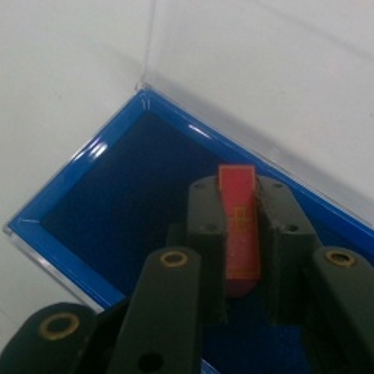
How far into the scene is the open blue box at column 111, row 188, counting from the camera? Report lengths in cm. About 13.8 cm.
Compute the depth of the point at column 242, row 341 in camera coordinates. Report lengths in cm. About 11.4 cm.
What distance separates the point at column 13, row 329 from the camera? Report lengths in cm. About 13.3 cm.
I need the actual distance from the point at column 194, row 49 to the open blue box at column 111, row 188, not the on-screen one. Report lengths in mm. About 96 mm.
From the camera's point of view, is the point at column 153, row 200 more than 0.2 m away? Nope.
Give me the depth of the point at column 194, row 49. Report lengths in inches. About 7.3 in.
